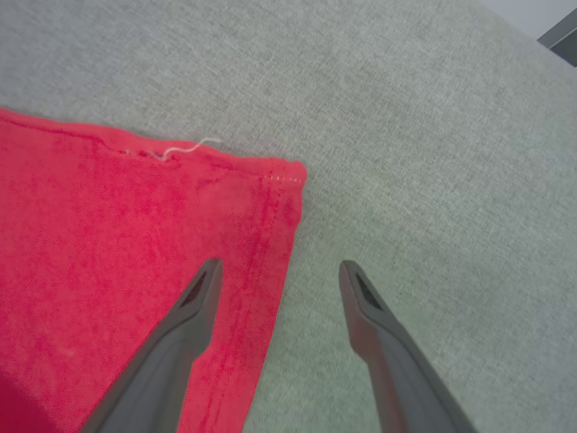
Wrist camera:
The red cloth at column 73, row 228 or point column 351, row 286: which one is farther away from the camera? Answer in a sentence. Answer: Between the red cloth at column 73, row 228 and point column 351, row 286, the object deeper in the scene is the red cloth at column 73, row 228.
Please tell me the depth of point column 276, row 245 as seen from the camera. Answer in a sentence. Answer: Point column 276, row 245 lies at roughly 144 millimetres from the camera.
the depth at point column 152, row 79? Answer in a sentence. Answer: In camera coordinates, point column 152, row 79 has a depth of 145 millimetres.
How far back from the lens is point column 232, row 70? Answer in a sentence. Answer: The camera is separated from point column 232, row 70 by 153 millimetres.
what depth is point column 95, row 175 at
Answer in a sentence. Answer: Point column 95, row 175 lies at roughly 134 millimetres from the camera.
